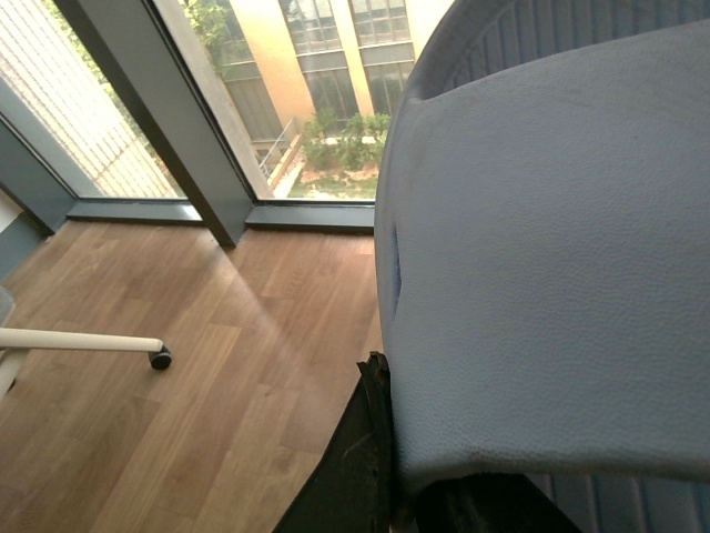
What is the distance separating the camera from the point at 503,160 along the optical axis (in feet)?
0.24

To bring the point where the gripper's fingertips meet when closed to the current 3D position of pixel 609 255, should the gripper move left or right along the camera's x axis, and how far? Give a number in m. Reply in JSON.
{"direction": "right", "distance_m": 0.026}

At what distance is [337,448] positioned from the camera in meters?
0.07

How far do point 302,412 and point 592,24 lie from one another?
838mm

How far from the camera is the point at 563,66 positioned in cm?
7.8

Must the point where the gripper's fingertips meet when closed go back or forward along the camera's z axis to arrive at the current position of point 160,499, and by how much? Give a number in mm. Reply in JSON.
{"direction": "forward", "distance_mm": 732}

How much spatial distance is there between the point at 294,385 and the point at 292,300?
0.23 m

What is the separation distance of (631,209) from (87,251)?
1691 millimetres

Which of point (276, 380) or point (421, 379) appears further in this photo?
point (276, 380)

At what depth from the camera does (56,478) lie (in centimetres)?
92.8

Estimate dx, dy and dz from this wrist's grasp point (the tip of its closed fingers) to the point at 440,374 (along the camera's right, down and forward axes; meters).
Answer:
(0.004, -0.006, -0.034)

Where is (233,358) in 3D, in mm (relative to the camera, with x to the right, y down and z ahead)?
(-274, 193, 1001)

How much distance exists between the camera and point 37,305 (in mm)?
1338

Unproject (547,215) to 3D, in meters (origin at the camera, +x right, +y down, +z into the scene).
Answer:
(0.028, -0.008, 0.065)

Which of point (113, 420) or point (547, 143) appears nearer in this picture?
point (547, 143)

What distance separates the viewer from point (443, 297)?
70 mm

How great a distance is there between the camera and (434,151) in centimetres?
8.5

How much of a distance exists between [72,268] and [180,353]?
658 millimetres

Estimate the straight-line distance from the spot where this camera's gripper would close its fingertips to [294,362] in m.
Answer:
0.87

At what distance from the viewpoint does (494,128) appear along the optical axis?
77 mm

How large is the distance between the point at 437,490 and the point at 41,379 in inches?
53.40

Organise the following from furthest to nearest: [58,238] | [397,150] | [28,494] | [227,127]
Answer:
[58,238], [227,127], [28,494], [397,150]

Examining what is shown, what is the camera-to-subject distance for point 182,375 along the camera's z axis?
3.307 ft

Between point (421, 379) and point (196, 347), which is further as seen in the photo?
point (196, 347)

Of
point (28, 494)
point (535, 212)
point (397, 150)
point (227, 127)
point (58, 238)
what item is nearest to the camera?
point (535, 212)

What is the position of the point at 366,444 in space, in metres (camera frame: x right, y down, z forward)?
(0.002, 0.026, 0.066)

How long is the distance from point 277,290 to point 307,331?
0.548 ft
